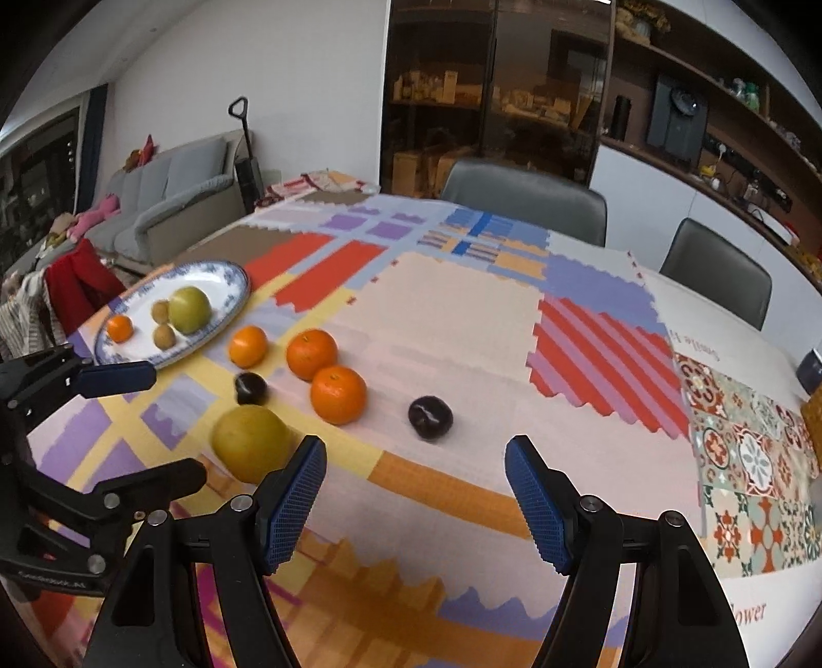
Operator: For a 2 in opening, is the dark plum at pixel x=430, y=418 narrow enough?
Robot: yes
